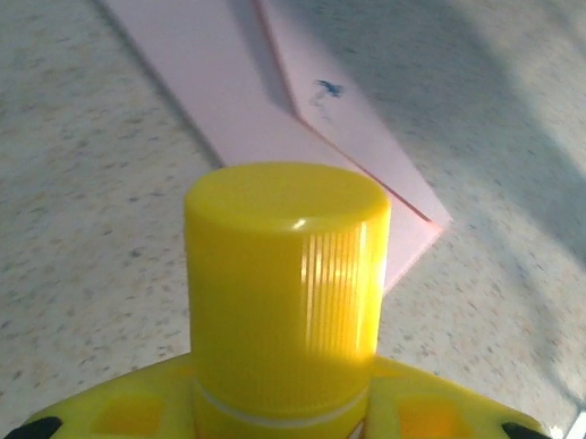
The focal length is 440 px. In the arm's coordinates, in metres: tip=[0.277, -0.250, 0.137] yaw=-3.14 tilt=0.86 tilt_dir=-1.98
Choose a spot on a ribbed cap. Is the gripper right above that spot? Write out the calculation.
Ribbed cap: pixel (283, 279)
Going straight down, the gripper lands at: (166, 357)
Gap right in the image ≈ -0.022 m (measured in the arm's xy plane; from this camera angle, the point appears right of the landing spot)
Gap up in the image ≈ 0.012 m
Image right, in the arm's axes = (cos(yaw), sin(yaw)) = (cos(-3.14), sin(-3.14)) = (-1.000, -0.002)
Image up, in the arm's axes = (-sin(yaw), cos(yaw)) = (0.002, -1.000)
Move = gap right × image right + gap up × image up = -0.022 × (-1.000, -0.002) + 0.012 × (0.002, -1.000) = (0.022, -0.012) m
New position = tip + move = (0.277, -0.250) + (0.022, -0.012) = (0.299, -0.262) m
Length of the move = √(0.022² + (-0.012)²) = 0.025 m
Lined up (within 0.02 m)? 0.025 ≥ 0.02, so no
